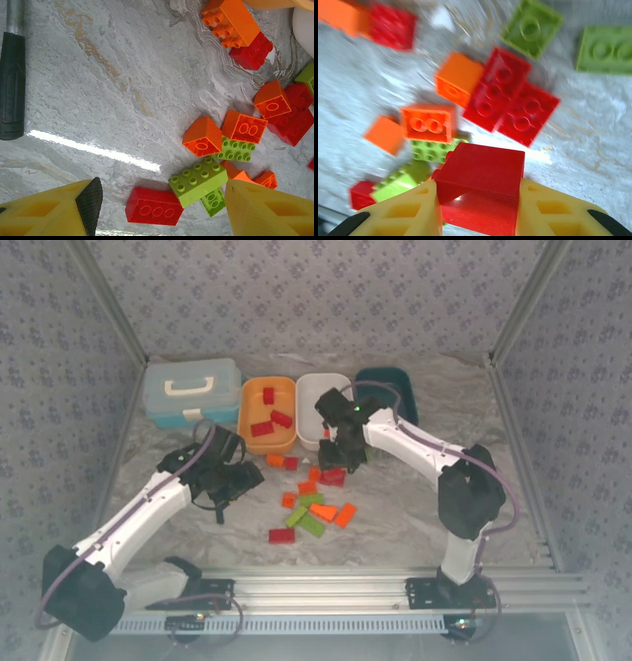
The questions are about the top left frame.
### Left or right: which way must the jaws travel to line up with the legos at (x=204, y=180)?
Easy: right.

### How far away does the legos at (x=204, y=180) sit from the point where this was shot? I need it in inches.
It's 8.5 inches away.

